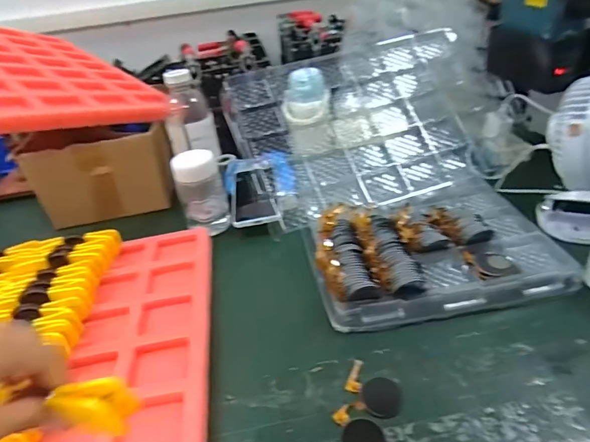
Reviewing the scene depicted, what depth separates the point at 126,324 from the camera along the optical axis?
484mm

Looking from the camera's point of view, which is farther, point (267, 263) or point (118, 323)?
point (267, 263)

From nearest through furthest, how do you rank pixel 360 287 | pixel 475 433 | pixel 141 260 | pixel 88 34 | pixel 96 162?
pixel 475 433
pixel 360 287
pixel 141 260
pixel 96 162
pixel 88 34

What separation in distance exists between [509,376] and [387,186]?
322 millimetres

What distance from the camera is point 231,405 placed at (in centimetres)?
40.3

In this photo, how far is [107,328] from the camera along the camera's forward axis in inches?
18.79

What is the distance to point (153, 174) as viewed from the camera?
720 mm

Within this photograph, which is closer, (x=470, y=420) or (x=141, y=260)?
(x=470, y=420)

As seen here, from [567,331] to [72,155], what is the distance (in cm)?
75.2

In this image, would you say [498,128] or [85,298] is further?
[498,128]

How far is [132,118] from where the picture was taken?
657 mm

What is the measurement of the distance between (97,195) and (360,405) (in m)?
0.584

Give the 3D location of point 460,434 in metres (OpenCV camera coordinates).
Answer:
(0.148, 0.191, 0.359)

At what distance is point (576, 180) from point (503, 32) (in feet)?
1.108

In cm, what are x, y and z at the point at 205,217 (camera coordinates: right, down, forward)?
(-14.3, -0.5, 64.2)

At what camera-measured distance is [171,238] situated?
629mm

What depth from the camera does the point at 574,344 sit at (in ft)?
1.395

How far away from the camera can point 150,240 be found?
0.630 m

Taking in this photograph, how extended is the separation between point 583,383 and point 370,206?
1.068 ft

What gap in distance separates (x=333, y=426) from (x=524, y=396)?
18.5cm

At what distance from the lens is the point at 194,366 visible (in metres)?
0.421

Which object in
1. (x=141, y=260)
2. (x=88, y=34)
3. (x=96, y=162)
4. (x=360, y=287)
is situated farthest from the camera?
(x=88, y=34)

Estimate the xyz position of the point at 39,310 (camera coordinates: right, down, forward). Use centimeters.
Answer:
(-29.7, 10.4, 46.7)
